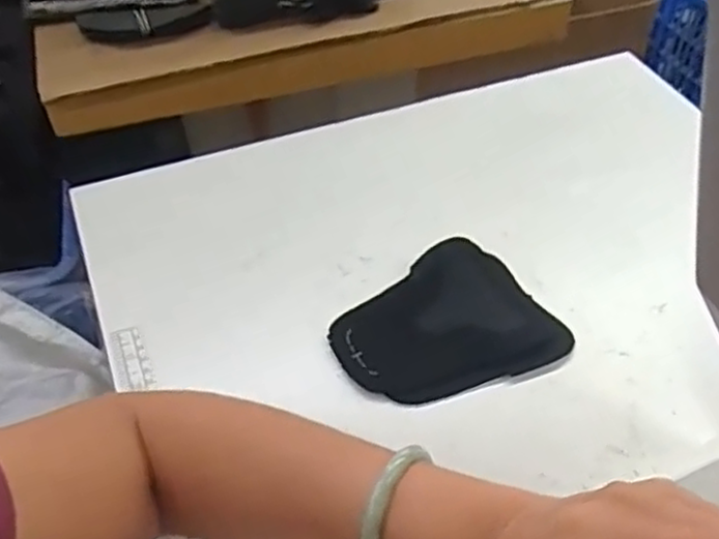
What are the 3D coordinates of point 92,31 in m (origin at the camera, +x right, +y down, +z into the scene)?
(-0.267, -0.238, 0.772)

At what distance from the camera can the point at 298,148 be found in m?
0.643

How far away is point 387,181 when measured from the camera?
59.3 cm

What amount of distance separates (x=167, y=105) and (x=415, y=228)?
318mm

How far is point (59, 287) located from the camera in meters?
0.781

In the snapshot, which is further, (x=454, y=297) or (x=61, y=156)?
(x=61, y=156)

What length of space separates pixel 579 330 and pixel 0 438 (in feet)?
1.155

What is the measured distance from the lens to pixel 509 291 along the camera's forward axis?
525mm

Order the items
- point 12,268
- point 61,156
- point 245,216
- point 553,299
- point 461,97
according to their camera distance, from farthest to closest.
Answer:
point 61,156
point 12,268
point 461,97
point 245,216
point 553,299

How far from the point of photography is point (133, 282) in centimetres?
54.3

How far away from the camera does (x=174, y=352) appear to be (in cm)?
50.4

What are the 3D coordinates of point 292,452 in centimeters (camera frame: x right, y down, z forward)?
(-3.1, 8.5, 35.0)

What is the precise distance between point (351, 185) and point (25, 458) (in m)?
0.335

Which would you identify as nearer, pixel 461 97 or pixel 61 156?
pixel 461 97

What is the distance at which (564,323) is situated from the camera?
0.510m

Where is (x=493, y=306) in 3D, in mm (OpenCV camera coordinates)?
(90, 25, 510)

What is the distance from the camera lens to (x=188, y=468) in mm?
357

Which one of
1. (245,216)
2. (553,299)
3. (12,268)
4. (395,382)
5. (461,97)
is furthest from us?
(12,268)

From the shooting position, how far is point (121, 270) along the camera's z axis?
0.554 meters

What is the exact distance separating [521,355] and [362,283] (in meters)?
0.125

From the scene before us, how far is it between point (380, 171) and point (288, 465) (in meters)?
0.310

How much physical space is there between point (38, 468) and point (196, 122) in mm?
500

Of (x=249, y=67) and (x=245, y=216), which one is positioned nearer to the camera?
(x=245, y=216)
